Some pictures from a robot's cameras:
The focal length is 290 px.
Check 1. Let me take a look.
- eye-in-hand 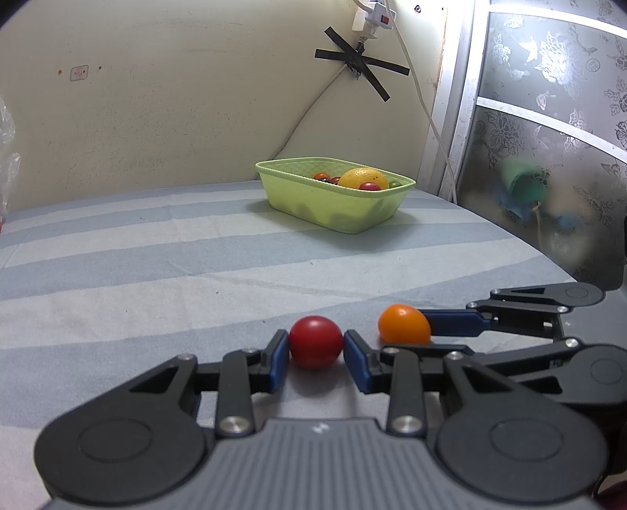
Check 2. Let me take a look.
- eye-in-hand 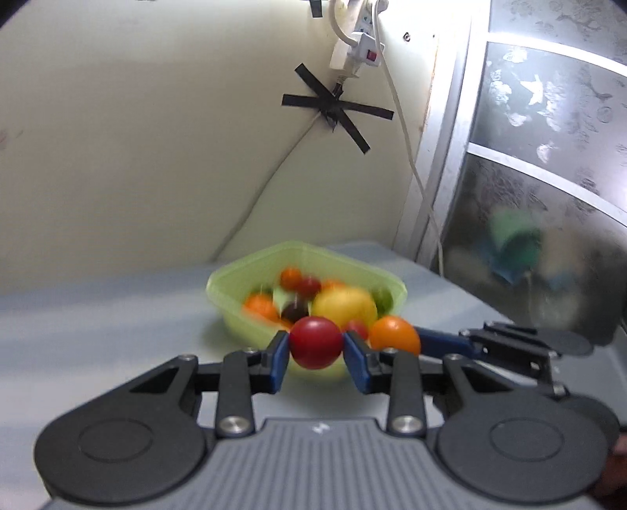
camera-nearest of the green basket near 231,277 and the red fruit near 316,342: the red fruit
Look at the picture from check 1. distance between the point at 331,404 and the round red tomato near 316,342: 3.3 cm
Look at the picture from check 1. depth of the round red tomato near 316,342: 14.4 cm
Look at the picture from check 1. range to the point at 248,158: 47.9 cm
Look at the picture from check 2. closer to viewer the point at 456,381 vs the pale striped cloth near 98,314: the point at 456,381
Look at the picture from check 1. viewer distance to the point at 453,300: 22.9 cm
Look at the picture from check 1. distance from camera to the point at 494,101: 49.2 cm
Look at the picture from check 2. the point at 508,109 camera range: 41.8 cm
